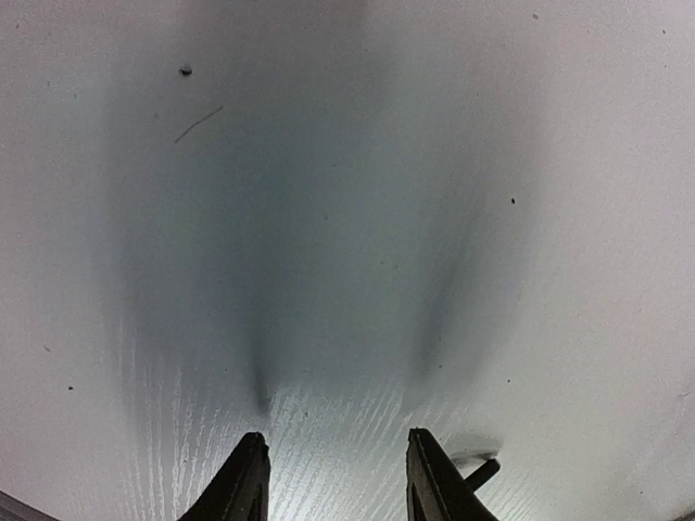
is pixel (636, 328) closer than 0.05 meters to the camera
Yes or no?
no
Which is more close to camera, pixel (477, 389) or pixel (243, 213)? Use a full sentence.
In the depth comparison of pixel (477, 389) and pixel (243, 213), the closer one is pixel (243, 213).
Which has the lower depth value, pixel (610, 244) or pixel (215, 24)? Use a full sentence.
Comparing how far pixel (610, 244) and pixel (215, 24) are from the camera, the nearer is pixel (215, 24).
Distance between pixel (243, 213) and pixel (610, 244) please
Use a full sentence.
From pixel (243, 213) to pixel (610, 244) it is 0.106 meters.
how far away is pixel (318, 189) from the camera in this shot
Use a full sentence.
From the lens, pixel (318, 189) is about 0.082 meters away.
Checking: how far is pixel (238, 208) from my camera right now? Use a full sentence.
Relative to the camera, pixel (238, 208) sits at a depth of 0.081 meters.
